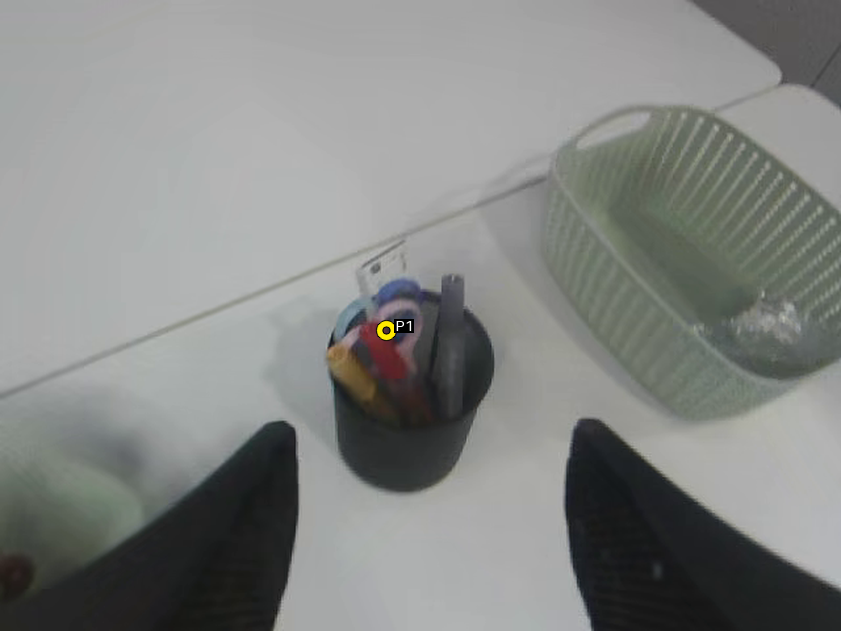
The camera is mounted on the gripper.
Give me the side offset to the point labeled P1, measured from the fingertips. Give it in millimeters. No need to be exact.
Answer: 21 to the left
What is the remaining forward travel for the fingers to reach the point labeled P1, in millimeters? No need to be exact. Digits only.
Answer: 187
